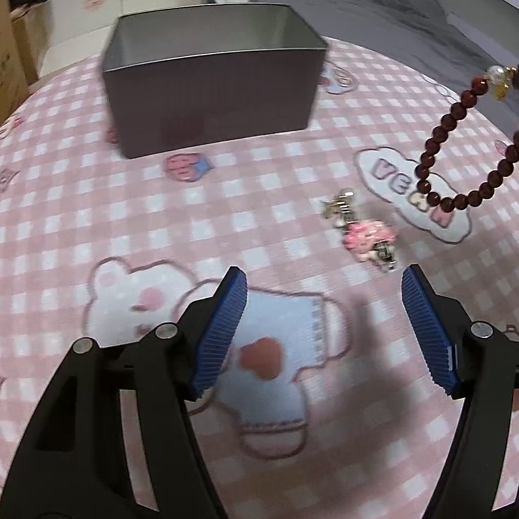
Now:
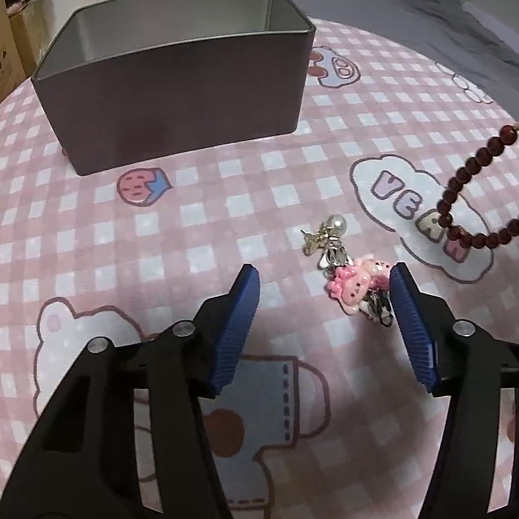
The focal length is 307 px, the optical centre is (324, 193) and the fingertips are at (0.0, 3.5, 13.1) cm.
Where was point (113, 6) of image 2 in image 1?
[146, 17]
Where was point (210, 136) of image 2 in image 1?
[239, 130]
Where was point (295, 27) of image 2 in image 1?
[312, 45]
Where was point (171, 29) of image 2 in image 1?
[199, 41]
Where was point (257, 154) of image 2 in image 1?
[281, 144]
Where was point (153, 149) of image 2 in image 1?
[192, 139]
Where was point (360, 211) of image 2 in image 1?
[364, 188]
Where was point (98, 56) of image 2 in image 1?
[139, 60]
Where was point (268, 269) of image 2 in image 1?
[296, 228]
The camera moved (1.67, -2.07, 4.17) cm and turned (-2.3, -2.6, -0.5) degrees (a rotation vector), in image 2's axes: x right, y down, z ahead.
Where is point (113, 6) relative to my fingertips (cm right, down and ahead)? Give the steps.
Same point in image 1: (146, 17)
Lens distortion: too large to triangulate
Depth by eye ≈ 13.6 cm
Right of the camera ≈ -13.9 cm
Down from the camera ≈ -12.2 cm
Offset = (right, down, depth) - fingertips = (-13.9, -12.2, 13.6) - (0.0, 3.5, 13.1) = (-13.9, -15.7, 0.5) cm
Would the fingertips close on that exact spot? no
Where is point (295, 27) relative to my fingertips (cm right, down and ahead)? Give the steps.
Same point in image 1: (312, 45)
Lens distortion: large, but it mostly cancels out here
With the camera's turn undone = (312, 45) rotated by (2.3, 2.6, 0.5) degrees = (327, 30)
Parallax in x = 327 - 295 = 32 px
Pixels from centre = 327 - 324 = 3 px
Depth = (focal length * move right - pixels from centre * move ahead) / parallax = (307 * 1.67 - 3 * 4.17) / 32 = (512.69 - 12.51) / 32 = 500.18 / 32 = 15.6 cm
Right of the camera ≈ -1.7 cm
Down from the camera ≈ -9.4 cm
Offset = (right, down, depth) - fingertips = (-1.7, -9.4, 15.6) - (0.0, 3.5, 13.1) = (-1.7, -12.9, 2.5) cm
Would the fingertips close on that exact spot? no
